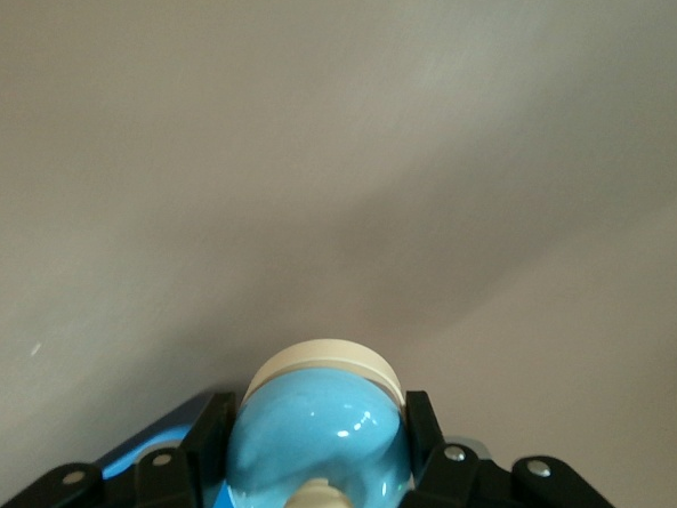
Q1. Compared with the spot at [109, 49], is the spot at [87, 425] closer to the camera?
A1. no

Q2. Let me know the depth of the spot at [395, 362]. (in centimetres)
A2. 26.1 cm.

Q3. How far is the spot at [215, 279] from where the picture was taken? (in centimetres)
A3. Maybe 25.0 cm.

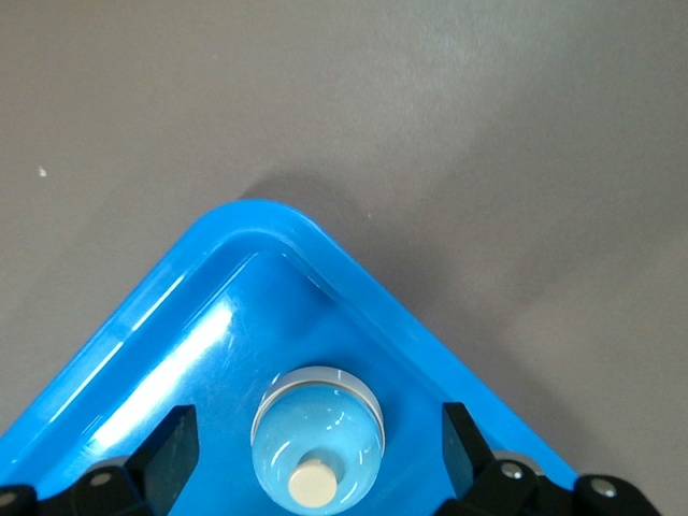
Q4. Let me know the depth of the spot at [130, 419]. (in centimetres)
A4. 20.9 cm.

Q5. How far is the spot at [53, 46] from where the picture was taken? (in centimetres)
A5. Maybe 18.3 cm.

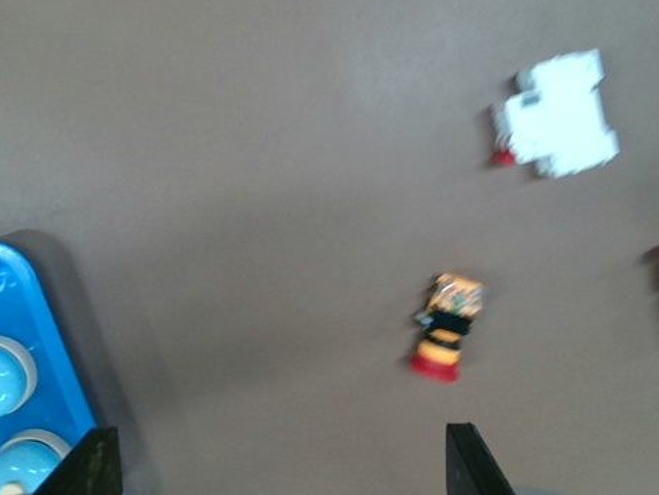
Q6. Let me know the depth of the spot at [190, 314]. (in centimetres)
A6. 43.9 cm.

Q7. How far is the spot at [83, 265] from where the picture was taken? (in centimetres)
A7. Maybe 43.2 cm.

